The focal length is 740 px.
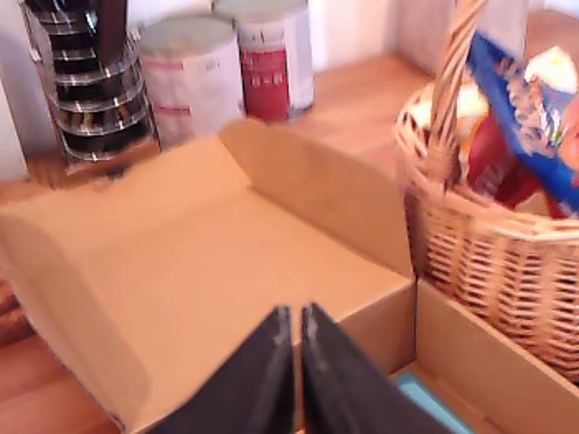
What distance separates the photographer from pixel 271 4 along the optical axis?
0.709m

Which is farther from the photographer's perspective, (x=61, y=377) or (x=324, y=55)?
(x=324, y=55)

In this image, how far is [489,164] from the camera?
451 millimetres

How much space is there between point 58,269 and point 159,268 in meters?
0.068

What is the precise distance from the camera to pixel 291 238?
0.475 m

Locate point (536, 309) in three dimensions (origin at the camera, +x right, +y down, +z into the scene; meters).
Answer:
(0.137, 0.051, 0.423)

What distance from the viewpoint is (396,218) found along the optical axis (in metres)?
0.432

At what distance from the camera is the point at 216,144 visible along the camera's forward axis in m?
0.555

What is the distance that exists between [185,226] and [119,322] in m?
0.091

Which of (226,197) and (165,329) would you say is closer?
(165,329)

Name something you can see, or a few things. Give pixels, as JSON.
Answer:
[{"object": "teal scrap", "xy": [439, 410]}]

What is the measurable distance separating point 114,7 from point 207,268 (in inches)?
10.22

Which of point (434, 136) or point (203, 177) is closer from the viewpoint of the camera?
point (434, 136)

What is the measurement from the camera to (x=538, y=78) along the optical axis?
1.470ft

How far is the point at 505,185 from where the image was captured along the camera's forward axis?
45.1 centimetres

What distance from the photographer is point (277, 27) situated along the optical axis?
0.703 meters

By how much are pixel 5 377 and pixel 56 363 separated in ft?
0.105

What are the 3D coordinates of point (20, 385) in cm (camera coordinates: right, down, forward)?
(-17.0, 10.6, 47.7)
